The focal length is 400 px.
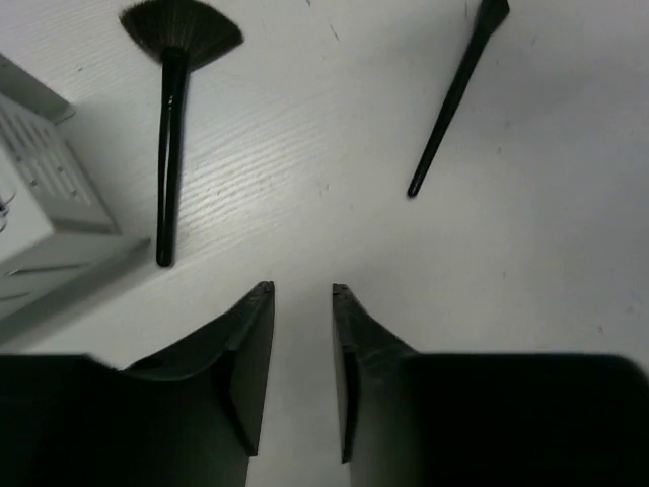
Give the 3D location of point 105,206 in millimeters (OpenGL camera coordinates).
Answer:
(-142, 28, -267)

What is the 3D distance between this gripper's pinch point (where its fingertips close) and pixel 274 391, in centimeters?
17.0

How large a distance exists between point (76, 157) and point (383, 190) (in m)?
0.215

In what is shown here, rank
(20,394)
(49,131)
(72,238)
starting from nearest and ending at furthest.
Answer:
(20,394) < (72,238) < (49,131)

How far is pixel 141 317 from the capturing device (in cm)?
27.8

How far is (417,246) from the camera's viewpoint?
0.304 m

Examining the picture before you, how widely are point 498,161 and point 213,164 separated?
0.717 feet

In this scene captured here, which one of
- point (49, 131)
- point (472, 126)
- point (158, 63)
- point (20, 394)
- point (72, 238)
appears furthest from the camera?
point (472, 126)

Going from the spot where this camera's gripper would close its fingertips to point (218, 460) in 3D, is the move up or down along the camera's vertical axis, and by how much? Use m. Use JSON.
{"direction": "down", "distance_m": 0.023}

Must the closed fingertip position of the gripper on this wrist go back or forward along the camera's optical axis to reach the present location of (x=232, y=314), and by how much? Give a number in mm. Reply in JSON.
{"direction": "back", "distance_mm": 40}

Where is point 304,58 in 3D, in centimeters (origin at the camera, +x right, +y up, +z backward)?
(-0.9, 13.8, -29.0)

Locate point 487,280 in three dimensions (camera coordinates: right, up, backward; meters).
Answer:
(0.134, -0.026, -0.312)

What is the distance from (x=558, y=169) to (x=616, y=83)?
0.089 m

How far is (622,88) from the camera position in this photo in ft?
1.067

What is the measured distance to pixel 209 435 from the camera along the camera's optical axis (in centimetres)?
6.5

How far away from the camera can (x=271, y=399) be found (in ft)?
0.956

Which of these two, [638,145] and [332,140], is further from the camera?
[638,145]

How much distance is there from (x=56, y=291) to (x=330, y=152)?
0.215 m

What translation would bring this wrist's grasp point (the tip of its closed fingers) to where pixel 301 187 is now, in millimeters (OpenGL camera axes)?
(-6, 61, -142)

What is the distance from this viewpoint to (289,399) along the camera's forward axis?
0.293 m

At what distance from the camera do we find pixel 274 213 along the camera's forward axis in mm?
289

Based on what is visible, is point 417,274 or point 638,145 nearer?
point 417,274

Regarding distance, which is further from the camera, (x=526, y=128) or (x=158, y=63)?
(x=526, y=128)

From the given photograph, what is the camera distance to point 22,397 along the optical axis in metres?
0.032

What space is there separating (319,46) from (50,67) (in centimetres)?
18.7

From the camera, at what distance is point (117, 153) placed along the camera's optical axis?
0.899ft

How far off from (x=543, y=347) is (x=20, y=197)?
35.5 centimetres
